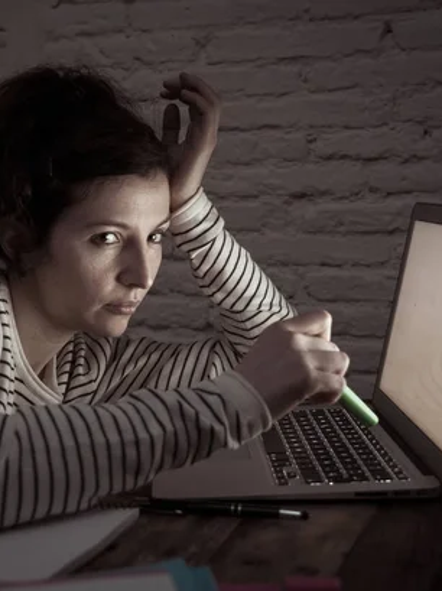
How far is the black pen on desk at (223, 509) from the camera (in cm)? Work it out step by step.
Edge pixels: (141, 506), (307, 512)
Actual size: about 15.7 cm
Size in the image = sqrt((307 - 141)^2 + (512 - 506)^2) = 166 px
Focal length: about 940 px
Depth = focal length * actual size / size in the image = 940 * 15.7 / 166 = 88.9 cm
